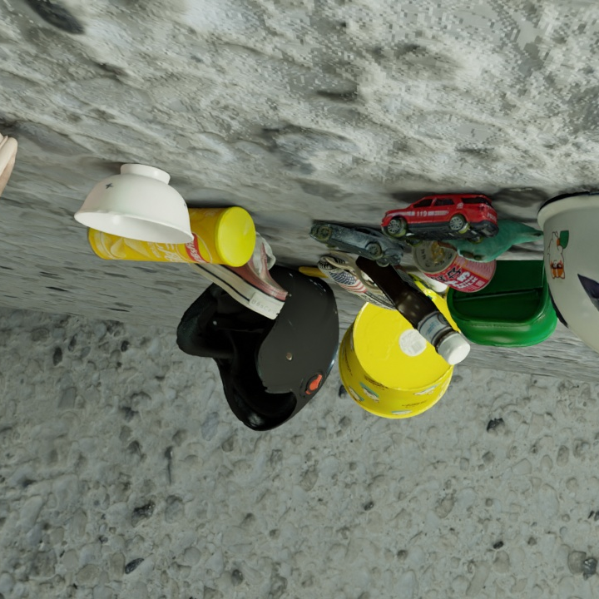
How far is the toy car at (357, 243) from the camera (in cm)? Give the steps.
Opposite edges: (312, 225), (403, 256)
Actual size across the line of sight ≈ 11.8 cm
Size in the image = √((403 - 312)² + (256 - 225)²) = 96 px
Focal length ≈ 760 px
Depth = focal length · actual size / size in the image = 760 · 11.8 / 96 = 93.4 cm
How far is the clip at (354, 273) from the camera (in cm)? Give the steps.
Opposite edges: (318, 262), (391, 301)
Actual size across the line of sight ≈ 11.8 cm
Size in the image = √((391 - 318)² + (301 - 262)²) = 83 px
Depth = focal length · actual size / size in the image = 760 · 11.8 / 83 = 108.0 cm
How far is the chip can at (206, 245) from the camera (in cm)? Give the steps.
Opposite edges: (87, 235), (256, 235)
Actual size across the line of sight ≈ 21.0 cm
Size in the image = 256 - 87 = 169 px
Depth = focal length · actual size / size in the image = 760 · 21.0 / 169 = 94.4 cm
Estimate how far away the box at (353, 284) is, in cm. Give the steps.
Opposite edges: (323, 254), (396, 309)
Actual size across the line of sight ≈ 14.1 cm
Size in the image = √((396 - 323)² + (309 - 254)²) = 91 px
Depth = focal length · actual size / size in the image = 760 · 14.1 / 91 = 117.8 cm
